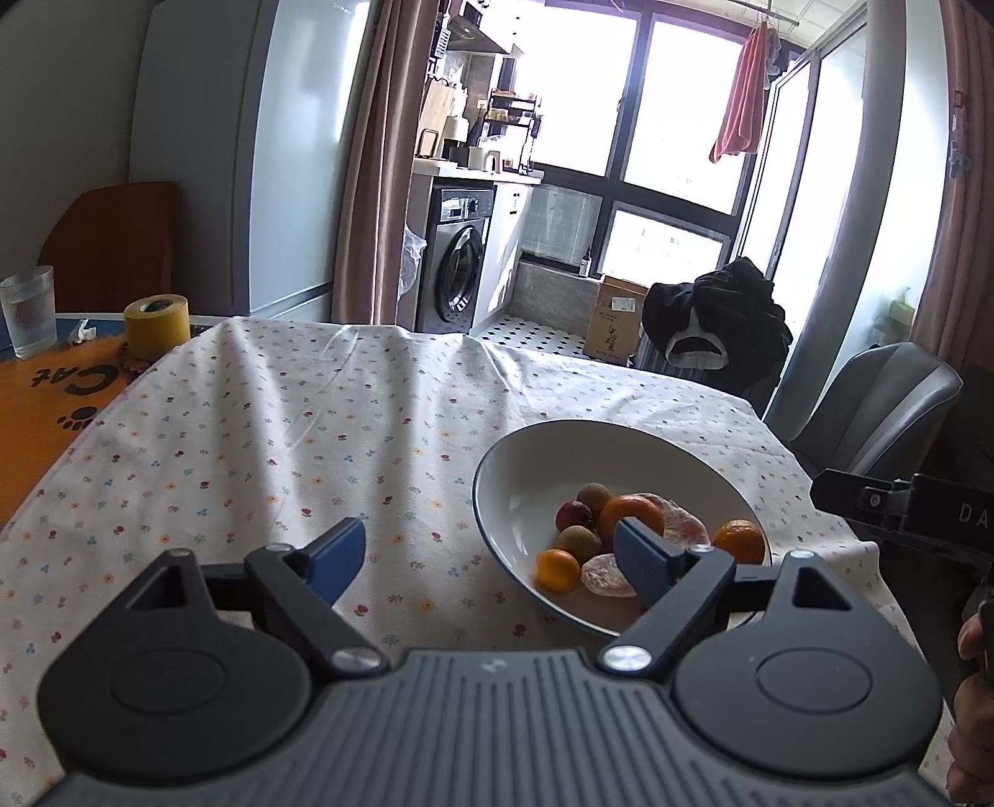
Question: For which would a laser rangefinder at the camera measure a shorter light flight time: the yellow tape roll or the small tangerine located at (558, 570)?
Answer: The small tangerine.

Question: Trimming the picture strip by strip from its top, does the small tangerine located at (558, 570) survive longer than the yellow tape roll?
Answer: Yes.

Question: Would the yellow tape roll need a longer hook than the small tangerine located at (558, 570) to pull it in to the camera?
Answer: Yes.

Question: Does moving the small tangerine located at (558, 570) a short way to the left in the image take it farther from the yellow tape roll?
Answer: No.

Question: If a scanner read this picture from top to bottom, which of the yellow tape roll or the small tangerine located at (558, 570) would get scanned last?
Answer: The small tangerine.

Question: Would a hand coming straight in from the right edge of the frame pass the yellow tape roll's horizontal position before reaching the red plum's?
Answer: No.

